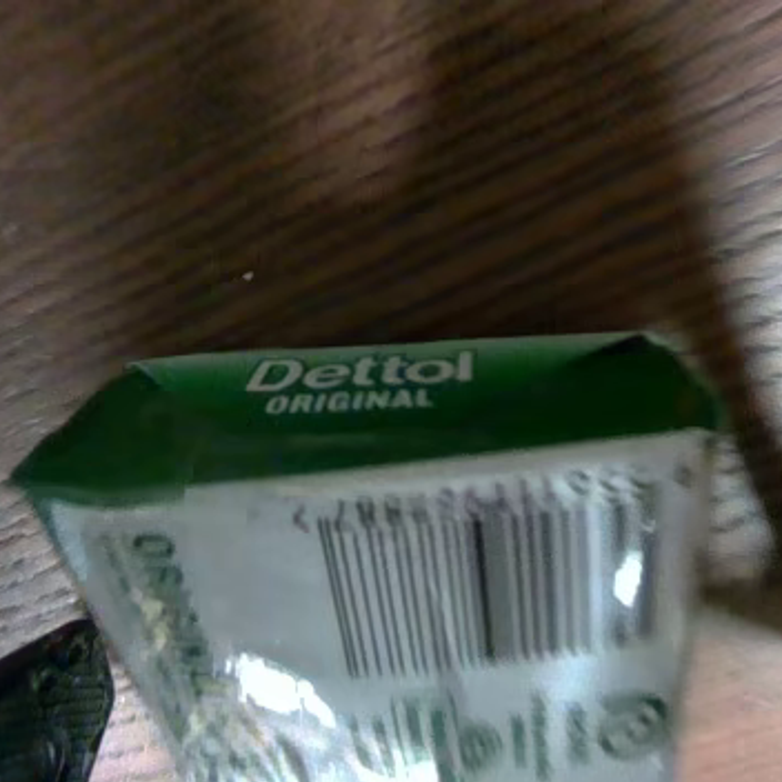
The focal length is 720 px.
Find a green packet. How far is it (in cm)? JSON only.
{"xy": [378, 532], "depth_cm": 5.3}
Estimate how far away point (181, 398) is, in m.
0.063
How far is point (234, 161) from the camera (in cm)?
6.8
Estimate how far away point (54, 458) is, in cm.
5.6
